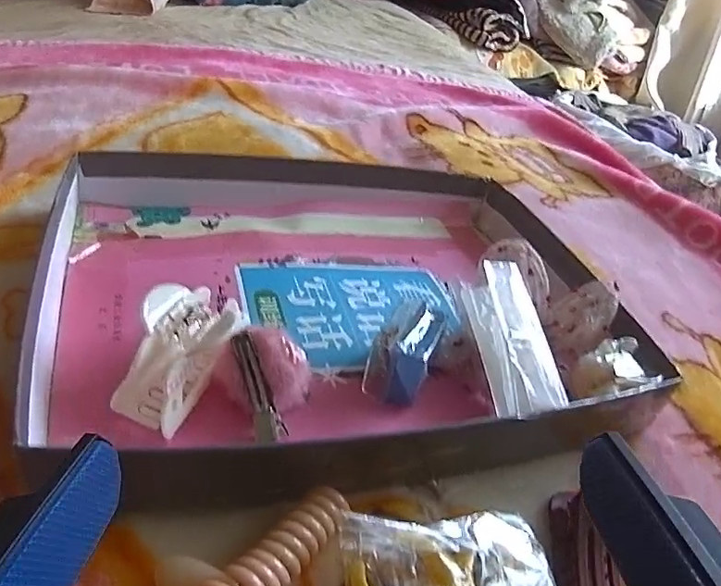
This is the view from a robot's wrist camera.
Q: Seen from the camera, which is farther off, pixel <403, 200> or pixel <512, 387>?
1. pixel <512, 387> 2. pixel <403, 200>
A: 2.
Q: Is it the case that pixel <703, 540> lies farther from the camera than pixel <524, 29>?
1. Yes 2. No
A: 2.
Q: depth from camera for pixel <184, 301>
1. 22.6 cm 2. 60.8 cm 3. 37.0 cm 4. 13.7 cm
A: 1.
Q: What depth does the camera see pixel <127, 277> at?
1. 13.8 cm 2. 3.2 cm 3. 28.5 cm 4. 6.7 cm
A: 3.
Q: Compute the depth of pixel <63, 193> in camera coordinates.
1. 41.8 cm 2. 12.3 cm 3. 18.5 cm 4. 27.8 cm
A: 4.
